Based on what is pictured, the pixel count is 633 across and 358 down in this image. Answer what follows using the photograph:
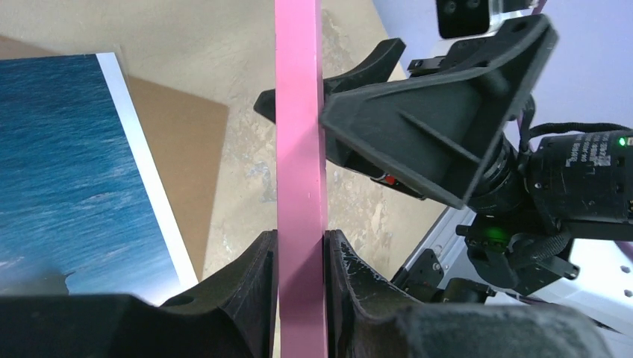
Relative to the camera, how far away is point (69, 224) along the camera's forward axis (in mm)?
292

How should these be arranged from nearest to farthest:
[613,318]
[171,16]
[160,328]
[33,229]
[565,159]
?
[160,328] → [565,159] → [613,318] → [33,229] → [171,16]

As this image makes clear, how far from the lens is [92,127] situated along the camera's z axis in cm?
30.5

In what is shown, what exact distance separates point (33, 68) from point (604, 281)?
50.4cm

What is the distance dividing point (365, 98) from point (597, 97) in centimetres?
50.2

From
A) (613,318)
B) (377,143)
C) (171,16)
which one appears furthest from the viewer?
(171,16)

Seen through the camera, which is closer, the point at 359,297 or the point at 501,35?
the point at 359,297

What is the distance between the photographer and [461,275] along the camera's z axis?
25.76 inches

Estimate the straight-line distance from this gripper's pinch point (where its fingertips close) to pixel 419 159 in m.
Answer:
0.064

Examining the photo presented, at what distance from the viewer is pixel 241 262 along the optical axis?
10.2cm

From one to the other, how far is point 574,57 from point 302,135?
0.491 metres

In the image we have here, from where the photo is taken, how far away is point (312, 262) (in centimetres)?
13.9

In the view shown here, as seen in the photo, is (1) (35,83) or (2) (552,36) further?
(1) (35,83)

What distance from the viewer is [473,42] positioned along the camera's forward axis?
19.4 centimetres

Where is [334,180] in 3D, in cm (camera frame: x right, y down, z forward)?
(2.0, -0.2, 48.3)

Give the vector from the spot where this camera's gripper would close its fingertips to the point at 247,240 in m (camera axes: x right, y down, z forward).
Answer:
(-0.084, 0.047, 0.249)

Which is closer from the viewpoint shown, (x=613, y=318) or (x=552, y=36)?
(x=552, y=36)

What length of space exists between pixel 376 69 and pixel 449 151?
98 mm

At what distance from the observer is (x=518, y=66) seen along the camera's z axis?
0.152 meters

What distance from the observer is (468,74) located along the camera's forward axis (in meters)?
0.143

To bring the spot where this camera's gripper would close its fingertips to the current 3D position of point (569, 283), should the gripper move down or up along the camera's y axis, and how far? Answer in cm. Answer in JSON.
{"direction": "down", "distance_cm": 5.3}

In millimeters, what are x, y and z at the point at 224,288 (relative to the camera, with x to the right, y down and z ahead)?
(-25, 27, 81)

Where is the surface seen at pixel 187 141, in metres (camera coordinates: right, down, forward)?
(-0.150, -0.046, 0.358)

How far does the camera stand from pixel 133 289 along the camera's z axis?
0.320 m

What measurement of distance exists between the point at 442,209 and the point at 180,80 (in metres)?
0.517

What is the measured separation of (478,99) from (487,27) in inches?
3.16

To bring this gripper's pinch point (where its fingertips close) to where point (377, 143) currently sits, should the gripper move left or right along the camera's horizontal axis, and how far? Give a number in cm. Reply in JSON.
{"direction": "right", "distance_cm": 3.2}
